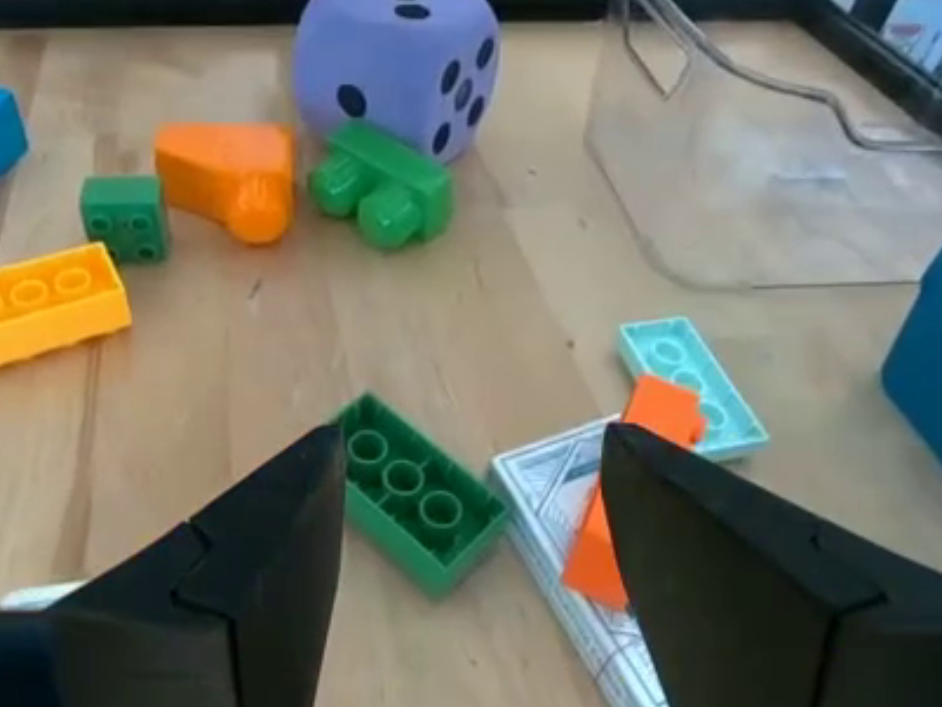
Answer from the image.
Input: The green brick: lateral and vertical shift needed to align the TCP? No need to be exact.
Output: Left: 5 mm, down: 78 mm.
Input: From where this photo was taken, how far away is the green brick? No need to be exact.
Output: 239 mm.
